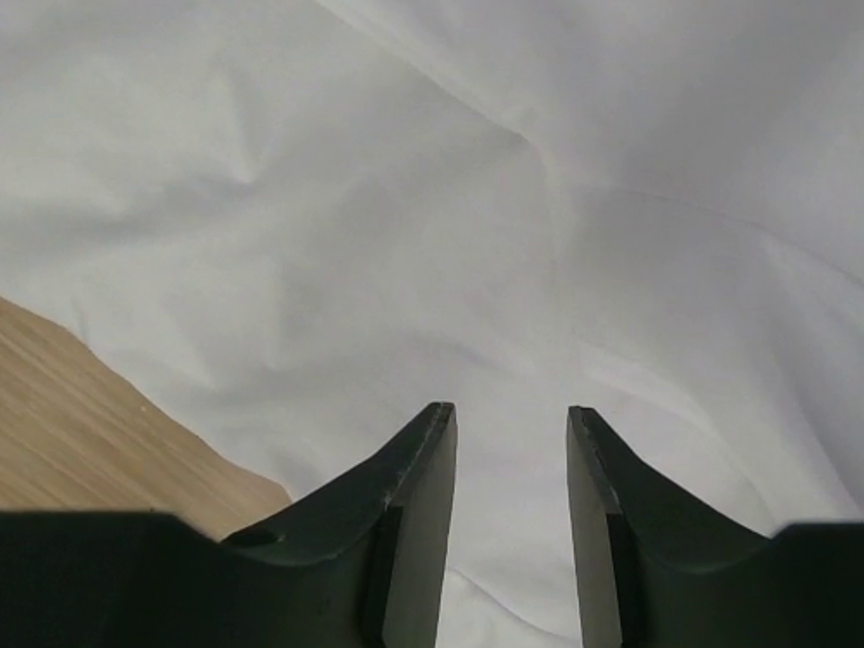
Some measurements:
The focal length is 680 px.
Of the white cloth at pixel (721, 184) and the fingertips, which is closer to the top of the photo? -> the white cloth at pixel (721, 184)
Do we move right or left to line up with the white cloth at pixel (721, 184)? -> right
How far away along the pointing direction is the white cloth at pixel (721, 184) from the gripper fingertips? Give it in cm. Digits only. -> 8.4
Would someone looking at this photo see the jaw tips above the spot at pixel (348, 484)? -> yes
